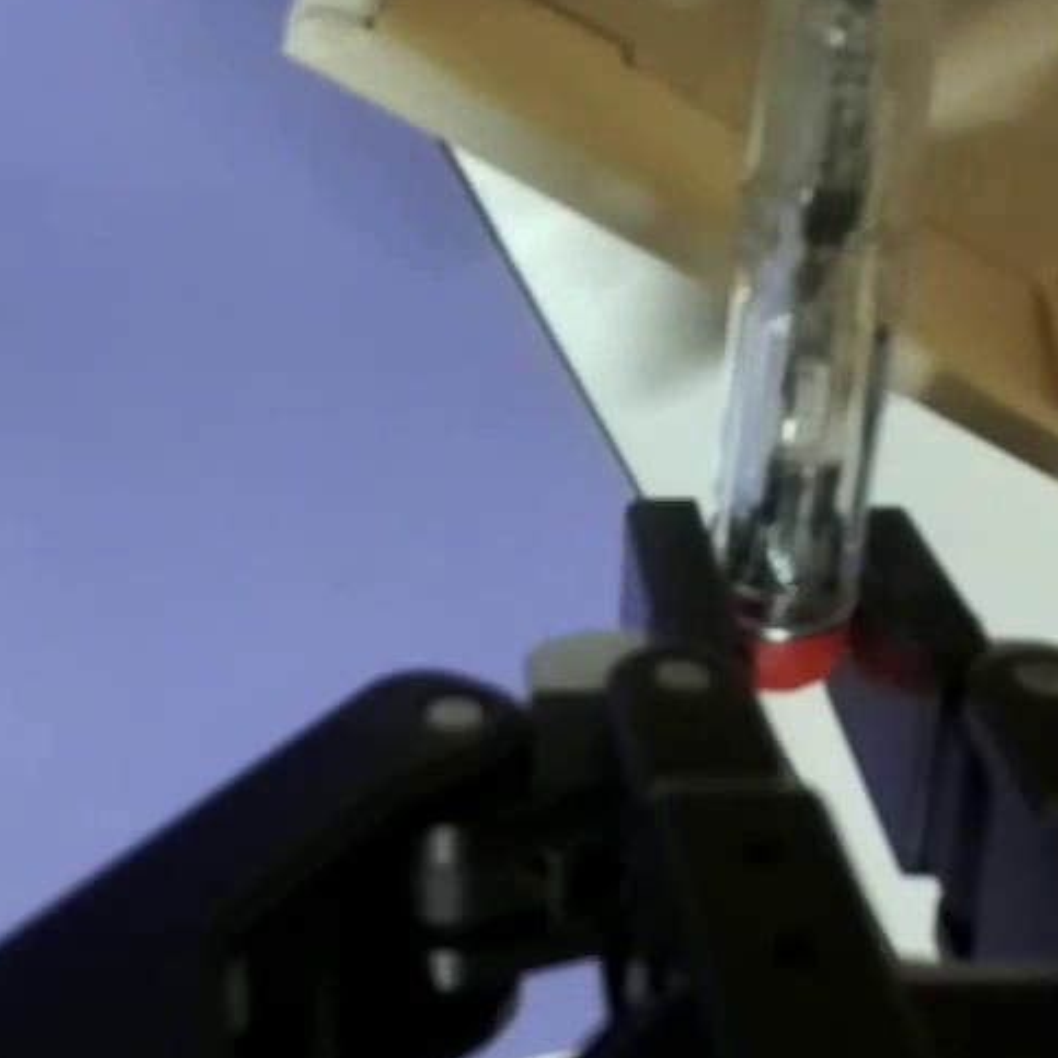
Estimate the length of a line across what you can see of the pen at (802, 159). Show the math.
Real size ≈ 1.3 cm
Edges: (747, 154), (886, 169)
Size in the image = √((886 − 747)² + (169 − 154)²) = 140 px
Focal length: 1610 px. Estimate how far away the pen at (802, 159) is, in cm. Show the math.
Depth = focal length × real size ÷ size in the image = 1610 × 1.3 ÷ 140 = 14.9 cm
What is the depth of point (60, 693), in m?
0.245
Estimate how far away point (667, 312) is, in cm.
19.7
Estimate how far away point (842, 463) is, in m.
0.152
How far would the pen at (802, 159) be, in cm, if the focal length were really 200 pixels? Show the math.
Depth = focal length × real size ÷ size in the image = 200 × 1.3 ÷ 140 = 1.9 cm
